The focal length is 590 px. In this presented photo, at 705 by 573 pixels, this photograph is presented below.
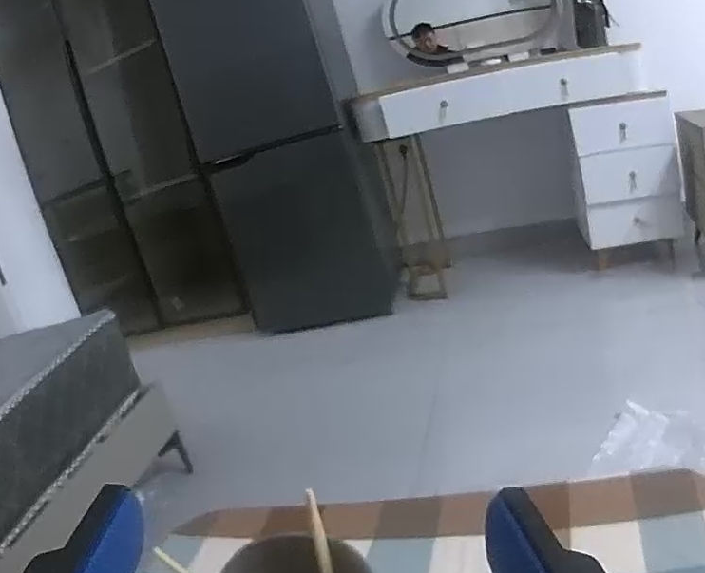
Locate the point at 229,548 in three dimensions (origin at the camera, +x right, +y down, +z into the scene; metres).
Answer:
(-0.124, 0.267, 0.547)

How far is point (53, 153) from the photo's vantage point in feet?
6.72

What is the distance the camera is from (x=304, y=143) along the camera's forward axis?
1768 millimetres

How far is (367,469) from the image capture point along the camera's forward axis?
119.8 cm

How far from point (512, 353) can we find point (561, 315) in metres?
0.24

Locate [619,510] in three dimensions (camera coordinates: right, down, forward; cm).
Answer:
(24.3, 19.5, 45.9)

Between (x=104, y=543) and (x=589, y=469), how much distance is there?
106.6 centimetres

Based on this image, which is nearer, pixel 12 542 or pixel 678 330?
pixel 12 542

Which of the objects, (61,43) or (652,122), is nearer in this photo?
(652,122)

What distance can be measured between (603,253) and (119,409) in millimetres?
1572

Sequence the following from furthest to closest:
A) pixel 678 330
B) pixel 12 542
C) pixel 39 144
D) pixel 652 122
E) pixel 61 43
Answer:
pixel 39 144 → pixel 61 43 → pixel 652 122 → pixel 678 330 → pixel 12 542

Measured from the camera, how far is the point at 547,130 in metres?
2.12

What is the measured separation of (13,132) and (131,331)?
3.212 feet

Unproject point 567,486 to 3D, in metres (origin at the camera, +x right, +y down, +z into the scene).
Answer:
(0.210, 0.187, 0.513)

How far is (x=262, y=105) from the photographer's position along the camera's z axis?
68.27 inches

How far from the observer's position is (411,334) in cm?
178.0

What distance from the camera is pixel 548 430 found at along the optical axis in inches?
45.53

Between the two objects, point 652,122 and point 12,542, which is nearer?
point 12,542

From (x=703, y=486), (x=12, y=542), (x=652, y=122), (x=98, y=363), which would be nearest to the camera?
(x=703, y=486)

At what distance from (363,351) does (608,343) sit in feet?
2.36

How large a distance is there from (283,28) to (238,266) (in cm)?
80.2

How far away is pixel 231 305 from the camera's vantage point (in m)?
2.16

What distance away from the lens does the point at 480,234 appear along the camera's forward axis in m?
2.32
